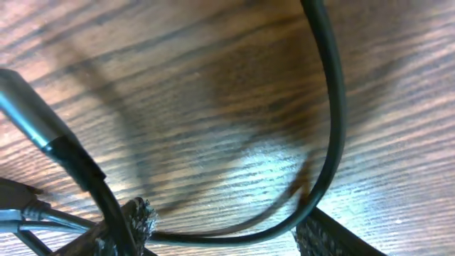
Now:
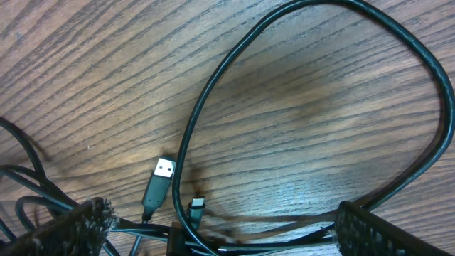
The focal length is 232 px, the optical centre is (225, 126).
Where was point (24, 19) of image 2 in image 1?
out of view
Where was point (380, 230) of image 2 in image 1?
on the gripper
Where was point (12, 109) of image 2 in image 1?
out of view
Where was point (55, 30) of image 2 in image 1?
out of view
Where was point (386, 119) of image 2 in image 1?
out of view
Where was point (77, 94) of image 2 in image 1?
out of view
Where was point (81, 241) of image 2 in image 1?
on the gripper
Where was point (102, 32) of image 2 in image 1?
out of view
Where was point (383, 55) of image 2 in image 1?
out of view
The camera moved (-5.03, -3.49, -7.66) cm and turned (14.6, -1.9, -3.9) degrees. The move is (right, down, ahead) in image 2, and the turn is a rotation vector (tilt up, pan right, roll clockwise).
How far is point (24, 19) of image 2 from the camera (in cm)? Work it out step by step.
Match in image 1: out of view, so can't triangulate
Depth by eye ~ 15.4 cm
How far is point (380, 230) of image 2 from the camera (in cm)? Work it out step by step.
Match in image 1: it moves with the camera, so can't triangulate
Depth by eye ~ 6.9 cm
